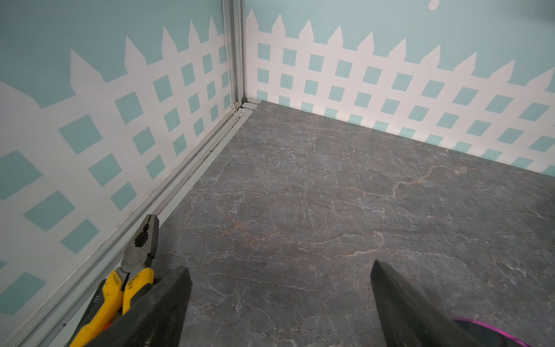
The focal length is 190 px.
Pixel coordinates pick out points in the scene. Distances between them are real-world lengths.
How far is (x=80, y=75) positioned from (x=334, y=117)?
437mm

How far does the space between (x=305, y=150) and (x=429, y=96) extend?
281 mm

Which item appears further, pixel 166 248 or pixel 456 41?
pixel 456 41

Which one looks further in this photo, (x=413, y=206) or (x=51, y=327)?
(x=413, y=206)

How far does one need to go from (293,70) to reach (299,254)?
36.8 centimetres

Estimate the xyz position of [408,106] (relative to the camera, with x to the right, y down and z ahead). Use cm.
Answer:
(27.6, -12.4, 41.6)

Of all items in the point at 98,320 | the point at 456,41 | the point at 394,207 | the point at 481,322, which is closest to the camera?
the point at 98,320

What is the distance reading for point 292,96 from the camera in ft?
1.554

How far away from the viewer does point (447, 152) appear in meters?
0.396

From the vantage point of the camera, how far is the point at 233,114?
0.458m

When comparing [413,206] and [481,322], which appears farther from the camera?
[413,206]

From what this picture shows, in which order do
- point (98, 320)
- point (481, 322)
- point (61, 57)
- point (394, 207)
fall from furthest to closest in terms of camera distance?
point (394, 207)
point (481, 322)
point (61, 57)
point (98, 320)

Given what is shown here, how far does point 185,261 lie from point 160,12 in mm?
290

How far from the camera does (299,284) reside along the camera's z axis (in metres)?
0.203

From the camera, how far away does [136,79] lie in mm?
243

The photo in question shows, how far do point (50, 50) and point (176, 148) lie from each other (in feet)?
0.627

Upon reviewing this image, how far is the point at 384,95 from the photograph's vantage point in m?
0.417

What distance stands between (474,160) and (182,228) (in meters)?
0.534

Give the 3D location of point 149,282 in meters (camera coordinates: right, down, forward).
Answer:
(-0.111, 0.090, 0.163)

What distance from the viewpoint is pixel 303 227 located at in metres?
0.249

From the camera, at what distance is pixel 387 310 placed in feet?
0.263

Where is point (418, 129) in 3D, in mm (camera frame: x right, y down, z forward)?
(313, -82, 438)

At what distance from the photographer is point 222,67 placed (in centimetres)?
41.9
